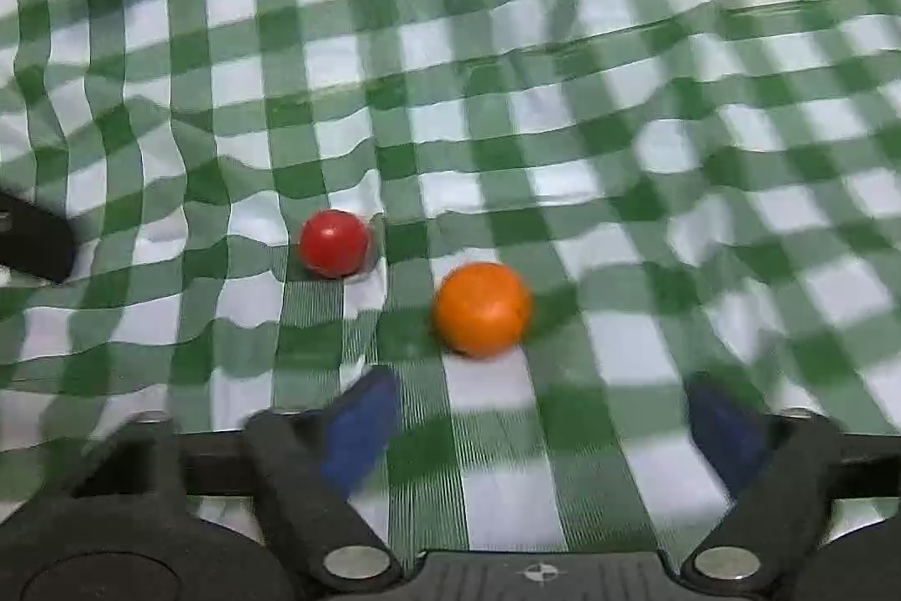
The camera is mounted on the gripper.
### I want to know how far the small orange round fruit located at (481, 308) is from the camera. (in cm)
24 cm.

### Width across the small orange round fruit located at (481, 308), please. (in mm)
37 mm.

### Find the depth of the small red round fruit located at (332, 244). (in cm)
27 cm.

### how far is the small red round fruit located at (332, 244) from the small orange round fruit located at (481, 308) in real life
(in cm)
8 cm.

